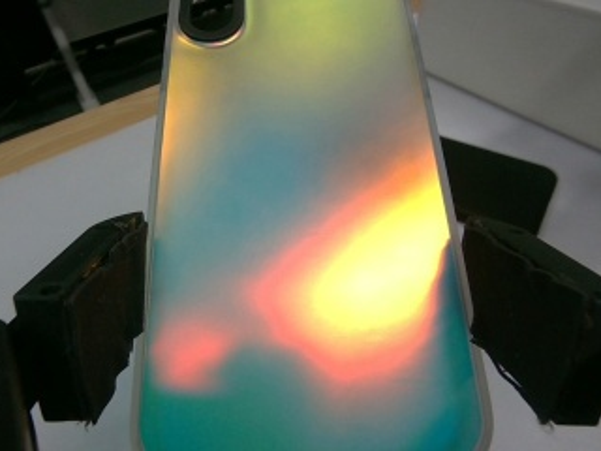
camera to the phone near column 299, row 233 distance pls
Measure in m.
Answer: 0.087
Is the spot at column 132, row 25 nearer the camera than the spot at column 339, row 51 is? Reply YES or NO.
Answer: NO
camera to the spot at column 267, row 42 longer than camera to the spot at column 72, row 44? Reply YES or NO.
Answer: NO
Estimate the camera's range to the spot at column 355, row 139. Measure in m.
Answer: 0.096
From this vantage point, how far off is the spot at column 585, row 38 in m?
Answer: 0.295
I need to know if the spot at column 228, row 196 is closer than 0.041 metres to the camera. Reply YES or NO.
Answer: NO
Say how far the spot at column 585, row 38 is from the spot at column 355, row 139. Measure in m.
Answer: 0.290
